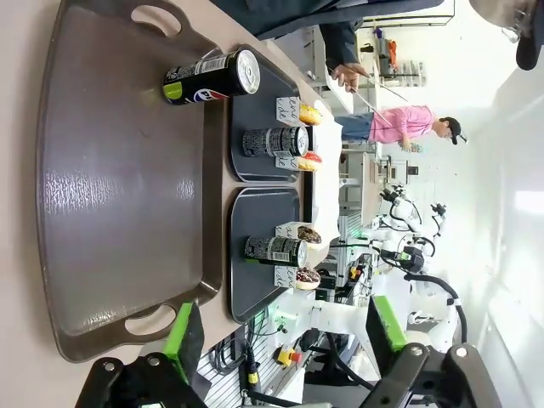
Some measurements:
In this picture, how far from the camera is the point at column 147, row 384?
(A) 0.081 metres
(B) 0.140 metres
(A) 0.081 metres
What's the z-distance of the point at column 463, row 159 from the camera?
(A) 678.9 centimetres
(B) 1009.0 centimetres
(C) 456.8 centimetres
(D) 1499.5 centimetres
(C) 456.8 centimetres
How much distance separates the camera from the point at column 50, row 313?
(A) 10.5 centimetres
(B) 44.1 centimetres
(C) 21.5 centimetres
(C) 21.5 centimetres
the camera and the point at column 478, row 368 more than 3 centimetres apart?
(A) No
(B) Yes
(B) Yes
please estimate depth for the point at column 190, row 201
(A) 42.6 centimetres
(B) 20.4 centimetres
(A) 42.6 centimetres
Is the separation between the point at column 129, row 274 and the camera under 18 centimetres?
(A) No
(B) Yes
(A) No
